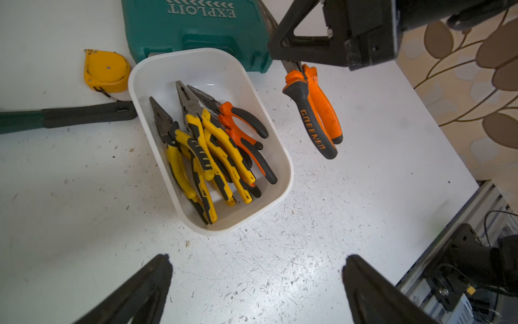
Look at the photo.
Query: how far is the storage box near x=286, y=157 off the gripper centerline, left or right?
Result: 4.0 centimeters right
Query: Align with the teal case near x=196, y=30: left or right?
Result: left
Query: Please tell me the depth of the storage box near x=286, y=157 as seen from the camera.
Result: roughly 26.5 centimeters
Query: Vertical offset of the teal case near x=196, y=30 w.r.t. gripper axis, gripper frame.
Result: 13.3 centimeters up
Query: Would the teal case near x=196, y=30 remain out ahead of the end effector after it moves 50 centimeters forward? Answer yes or no.
Result: no
